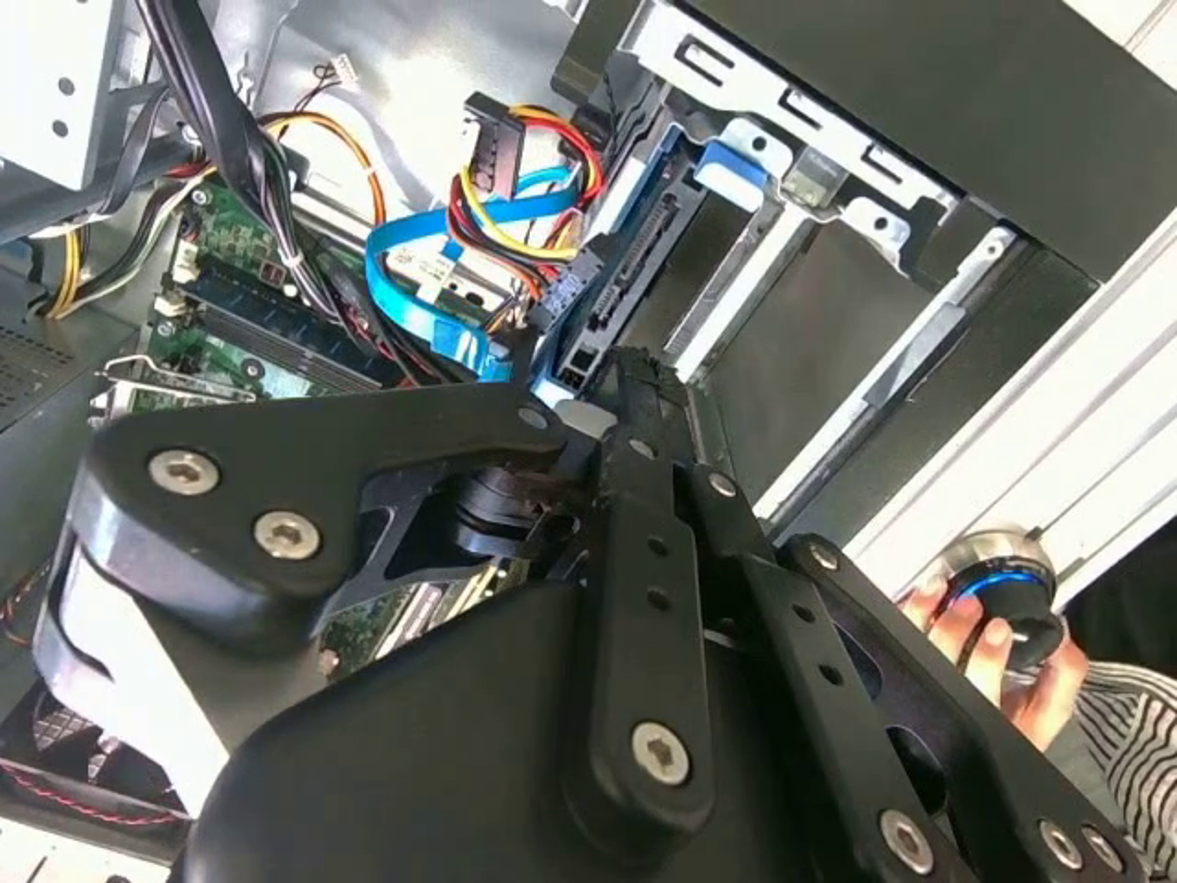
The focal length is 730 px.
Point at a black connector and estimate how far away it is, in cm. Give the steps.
Location: (501, 133)
Opposite edges: (493, 100), (502, 197)
Apparent size = √((502 − 493)² + (197 − 100)²) = 97 px
True size ≈ 2.4 cm
Distance from the camera = focal length × true size ÷ apparent size = 730 × 2.4 ÷ 97 = 18.1 cm
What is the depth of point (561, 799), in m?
0.062
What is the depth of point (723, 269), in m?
0.189
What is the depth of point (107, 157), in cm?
24.1
